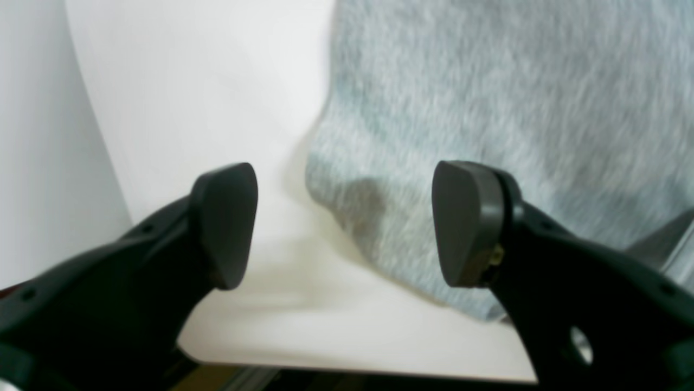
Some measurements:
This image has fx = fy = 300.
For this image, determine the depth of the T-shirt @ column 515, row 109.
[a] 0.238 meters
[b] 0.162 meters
b

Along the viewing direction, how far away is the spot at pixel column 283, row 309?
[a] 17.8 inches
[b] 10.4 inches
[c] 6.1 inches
b

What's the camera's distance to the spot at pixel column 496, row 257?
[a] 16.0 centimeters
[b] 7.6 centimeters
b

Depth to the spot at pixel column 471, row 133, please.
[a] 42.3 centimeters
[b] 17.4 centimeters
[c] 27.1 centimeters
b

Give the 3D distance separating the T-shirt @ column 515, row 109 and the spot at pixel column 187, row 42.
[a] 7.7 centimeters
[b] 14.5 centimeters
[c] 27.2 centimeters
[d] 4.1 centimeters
c

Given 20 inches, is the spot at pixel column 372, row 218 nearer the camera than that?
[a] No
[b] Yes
b

